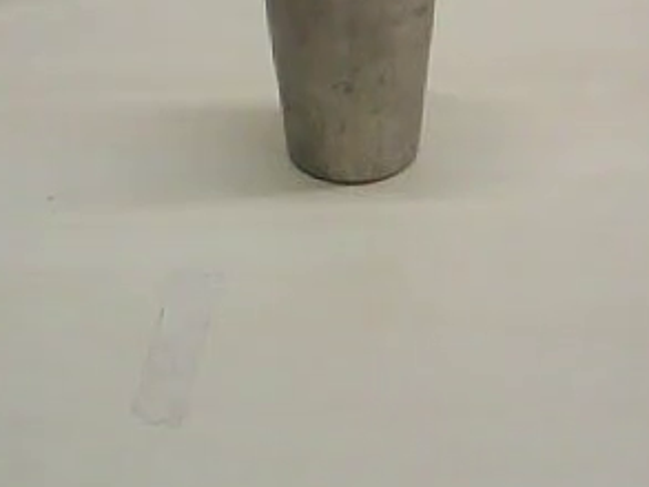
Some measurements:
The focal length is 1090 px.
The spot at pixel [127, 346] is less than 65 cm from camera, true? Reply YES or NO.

YES

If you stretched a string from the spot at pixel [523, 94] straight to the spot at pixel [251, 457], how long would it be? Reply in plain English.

It comes to 26.2 cm.

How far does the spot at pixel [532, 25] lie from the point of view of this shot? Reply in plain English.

Depth: 60.5 cm.

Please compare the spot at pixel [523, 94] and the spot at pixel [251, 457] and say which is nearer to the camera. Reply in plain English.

The closer one is the spot at pixel [251, 457].

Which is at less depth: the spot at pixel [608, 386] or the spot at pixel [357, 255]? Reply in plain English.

The spot at pixel [608, 386] is nearer the lens.

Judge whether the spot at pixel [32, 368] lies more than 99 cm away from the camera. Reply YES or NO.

NO

